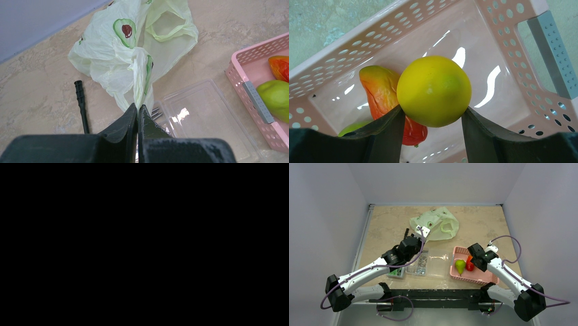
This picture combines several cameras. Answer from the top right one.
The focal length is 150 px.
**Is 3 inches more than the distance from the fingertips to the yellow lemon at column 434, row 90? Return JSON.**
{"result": true}

